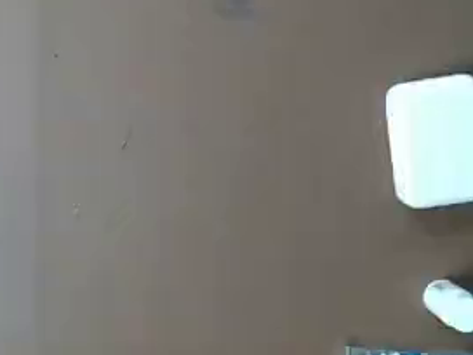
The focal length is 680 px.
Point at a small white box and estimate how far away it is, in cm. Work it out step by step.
Pixel: (433, 115)
Opposite edges: (431, 79), (447, 205)
Size in the image = √((447 - 431)² + (205 - 79)²) = 127 px
Physical size ≈ 10.8 cm
Distance = focal length × physical size / size in the image = 680 × 10.8 / 127 = 57.8 cm
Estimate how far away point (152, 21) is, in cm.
59.6
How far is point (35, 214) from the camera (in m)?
0.617
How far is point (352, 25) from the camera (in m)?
0.591
